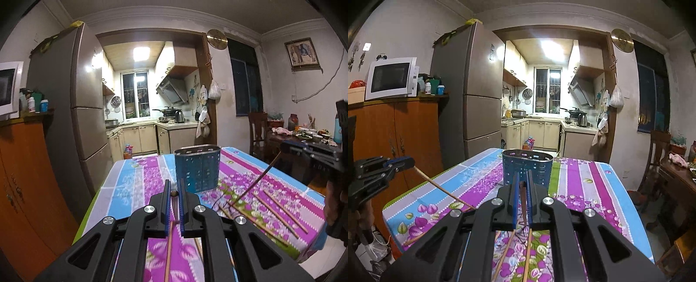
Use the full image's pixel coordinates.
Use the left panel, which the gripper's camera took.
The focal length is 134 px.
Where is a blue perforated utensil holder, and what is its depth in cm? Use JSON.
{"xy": [198, 169], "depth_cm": 39.7}
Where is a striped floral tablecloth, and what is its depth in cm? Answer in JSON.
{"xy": [130, 184], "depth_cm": 50.4}
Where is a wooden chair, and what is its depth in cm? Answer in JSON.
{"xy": [257, 132], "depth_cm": 185.3}
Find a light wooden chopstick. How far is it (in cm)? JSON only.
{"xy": [168, 249], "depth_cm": 22.2}
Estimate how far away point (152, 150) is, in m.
3.314
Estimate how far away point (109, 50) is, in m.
1.792
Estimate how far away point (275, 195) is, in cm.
33.1
